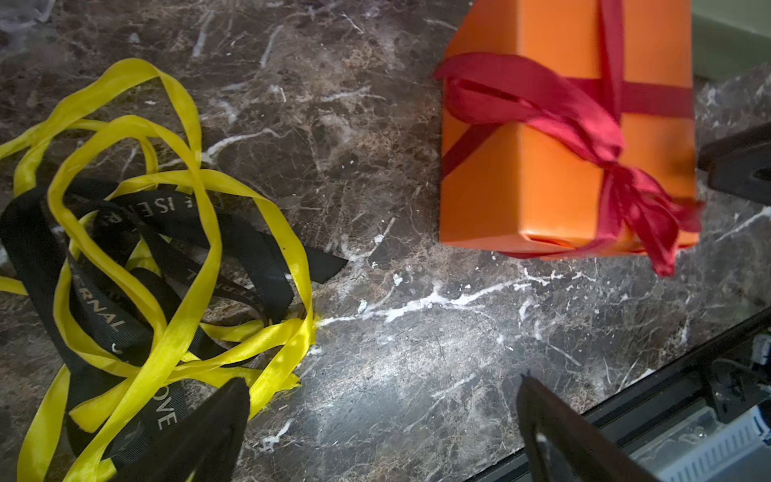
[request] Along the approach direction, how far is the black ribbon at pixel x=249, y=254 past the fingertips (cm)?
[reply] 13.3 cm.
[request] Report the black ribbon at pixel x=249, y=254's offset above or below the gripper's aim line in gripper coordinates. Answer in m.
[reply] Down 0.022 m.
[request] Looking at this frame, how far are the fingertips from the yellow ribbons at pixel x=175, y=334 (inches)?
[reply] 6.3 in.
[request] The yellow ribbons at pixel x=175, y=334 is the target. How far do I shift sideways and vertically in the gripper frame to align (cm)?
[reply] Left 13.6 cm, down 4.4 cm.
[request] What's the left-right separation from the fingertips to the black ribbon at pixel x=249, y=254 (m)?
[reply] Left 0.109 m.
